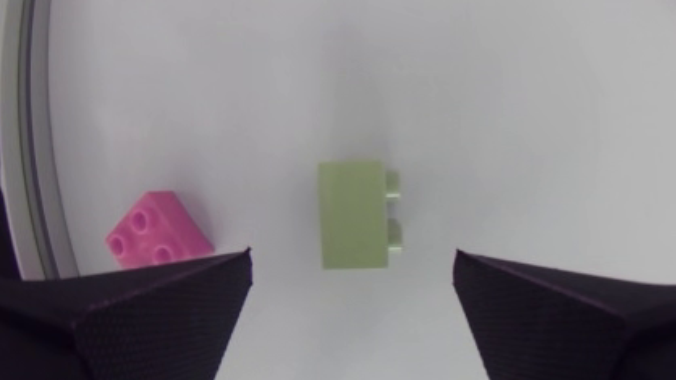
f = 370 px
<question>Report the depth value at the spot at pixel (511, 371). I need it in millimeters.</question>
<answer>Estimated at 76 mm.</answer>
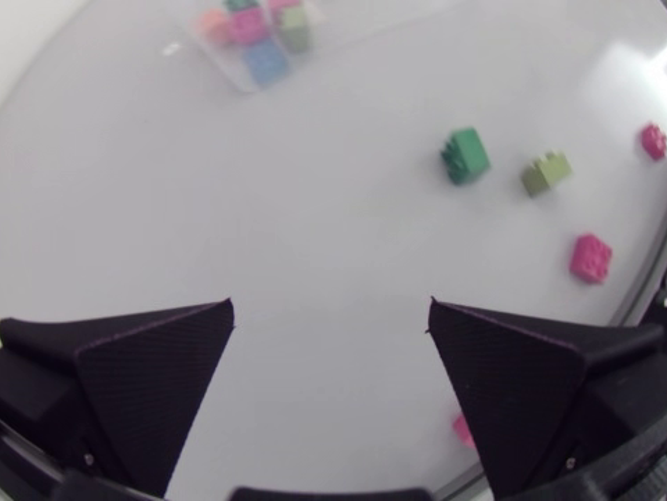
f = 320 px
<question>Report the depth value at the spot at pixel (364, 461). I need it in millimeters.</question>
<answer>Estimated at 206 mm.</answer>
